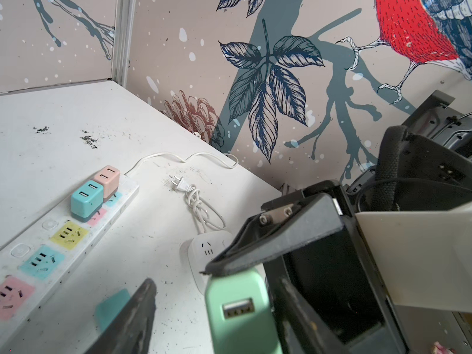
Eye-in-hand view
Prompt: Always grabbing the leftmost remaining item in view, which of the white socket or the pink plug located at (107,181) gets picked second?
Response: The white socket

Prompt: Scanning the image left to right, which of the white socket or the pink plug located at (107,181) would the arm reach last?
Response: The white socket

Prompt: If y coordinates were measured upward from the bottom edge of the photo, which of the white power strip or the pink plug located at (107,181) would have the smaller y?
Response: The white power strip

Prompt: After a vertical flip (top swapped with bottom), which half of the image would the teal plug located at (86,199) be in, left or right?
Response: Left

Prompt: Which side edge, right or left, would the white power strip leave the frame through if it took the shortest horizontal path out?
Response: Left

